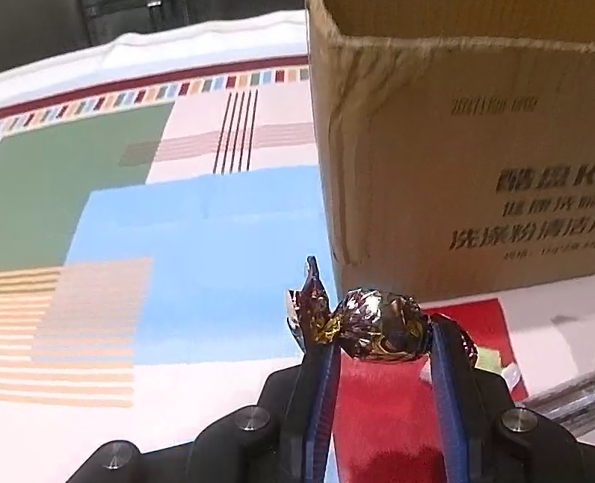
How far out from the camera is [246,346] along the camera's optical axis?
23.3cm

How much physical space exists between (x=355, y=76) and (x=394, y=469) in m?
0.160

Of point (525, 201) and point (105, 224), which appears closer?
point (525, 201)

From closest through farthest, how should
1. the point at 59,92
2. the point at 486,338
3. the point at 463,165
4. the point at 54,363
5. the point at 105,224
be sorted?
the point at 463,165 → the point at 486,338 → the point at 54,363 → the point at 105,224 → the point at 59,92

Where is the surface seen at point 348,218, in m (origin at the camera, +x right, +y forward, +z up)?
(0.020, 0.183, 0.009)

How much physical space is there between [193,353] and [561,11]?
0.311 m

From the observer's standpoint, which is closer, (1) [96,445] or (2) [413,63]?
(2) [413,63]

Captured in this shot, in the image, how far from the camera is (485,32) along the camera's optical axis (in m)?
0.257

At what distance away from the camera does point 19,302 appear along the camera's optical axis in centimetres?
27.0

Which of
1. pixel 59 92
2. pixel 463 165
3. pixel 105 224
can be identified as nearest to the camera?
pixel 463 165

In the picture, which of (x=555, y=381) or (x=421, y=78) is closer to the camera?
(x=421, y=78)

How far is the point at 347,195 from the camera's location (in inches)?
6.86

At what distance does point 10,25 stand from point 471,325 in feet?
2.653

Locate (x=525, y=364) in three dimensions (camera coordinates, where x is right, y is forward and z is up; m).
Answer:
(0.111, 0.203, -0.064)

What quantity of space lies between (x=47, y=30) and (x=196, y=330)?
2.140 feet

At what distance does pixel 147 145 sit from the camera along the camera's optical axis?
14.68 inches

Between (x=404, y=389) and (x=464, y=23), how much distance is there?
221mm

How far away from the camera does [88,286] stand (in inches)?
10.75

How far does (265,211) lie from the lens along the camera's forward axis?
300 millimetres

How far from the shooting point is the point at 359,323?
110 millimetres

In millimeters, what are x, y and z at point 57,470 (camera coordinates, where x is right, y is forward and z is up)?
(-129, 193, -117)

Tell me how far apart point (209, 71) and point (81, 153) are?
164mm

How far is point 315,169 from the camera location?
32.4cm
